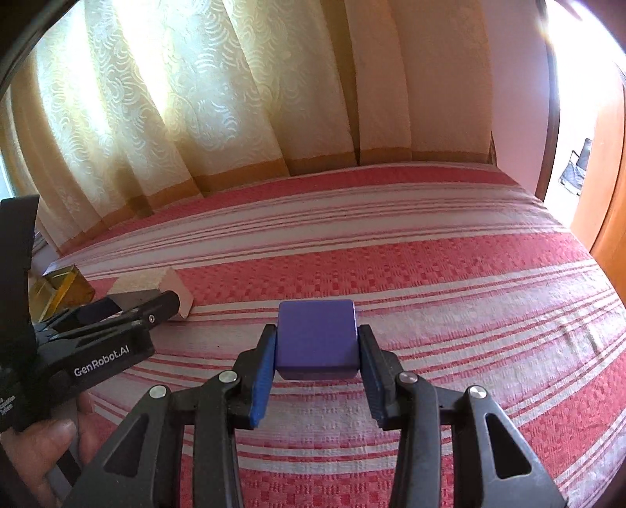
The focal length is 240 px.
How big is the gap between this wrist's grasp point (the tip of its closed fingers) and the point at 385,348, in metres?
0.046

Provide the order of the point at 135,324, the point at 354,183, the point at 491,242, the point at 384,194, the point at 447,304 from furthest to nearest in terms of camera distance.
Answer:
the point at 354,183
the point at 384,194
the point at 491,242
the point at 447,304
the point at 135,324

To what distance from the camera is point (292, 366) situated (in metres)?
0.100

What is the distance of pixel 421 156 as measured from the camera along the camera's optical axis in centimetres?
32.7

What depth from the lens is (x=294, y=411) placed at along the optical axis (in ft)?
0.398

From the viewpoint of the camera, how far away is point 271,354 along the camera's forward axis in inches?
3.90

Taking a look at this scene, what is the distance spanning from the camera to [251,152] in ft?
1.024

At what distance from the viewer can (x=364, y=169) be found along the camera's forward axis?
329 mm

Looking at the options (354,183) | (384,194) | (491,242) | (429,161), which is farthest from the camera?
(429,161)

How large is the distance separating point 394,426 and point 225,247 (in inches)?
9.14

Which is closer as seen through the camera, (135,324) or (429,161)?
(135,324)

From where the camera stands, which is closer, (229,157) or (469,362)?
(469,362)

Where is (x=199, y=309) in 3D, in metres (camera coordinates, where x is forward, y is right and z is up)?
(0.188, -0.100, -0.034)

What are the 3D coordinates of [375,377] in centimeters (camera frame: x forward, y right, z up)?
(7.8, 2.2, -3.9)

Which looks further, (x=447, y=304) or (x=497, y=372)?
(x=447, y=304)

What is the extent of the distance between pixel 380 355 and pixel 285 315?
50mm

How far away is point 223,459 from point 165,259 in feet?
0.889

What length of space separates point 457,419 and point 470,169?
383 millimetres

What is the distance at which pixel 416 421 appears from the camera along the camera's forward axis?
5.4cm

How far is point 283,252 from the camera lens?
0.223 m

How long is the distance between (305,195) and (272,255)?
4.50 inches

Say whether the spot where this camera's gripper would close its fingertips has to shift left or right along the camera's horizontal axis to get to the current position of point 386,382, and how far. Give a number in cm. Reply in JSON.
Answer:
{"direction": "right", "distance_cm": 2.3}

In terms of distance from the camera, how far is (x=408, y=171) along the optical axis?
0.311m

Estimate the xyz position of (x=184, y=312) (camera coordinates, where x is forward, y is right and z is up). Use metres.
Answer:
(0.179, -0.110, -0.036)

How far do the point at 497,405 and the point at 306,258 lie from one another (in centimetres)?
18.2

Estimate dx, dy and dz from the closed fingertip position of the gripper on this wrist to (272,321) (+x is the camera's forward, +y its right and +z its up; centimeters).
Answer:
(4.1, -3.2, -0.1)

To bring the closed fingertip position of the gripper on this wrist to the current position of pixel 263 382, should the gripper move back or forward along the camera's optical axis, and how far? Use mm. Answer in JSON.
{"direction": "back", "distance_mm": 47}
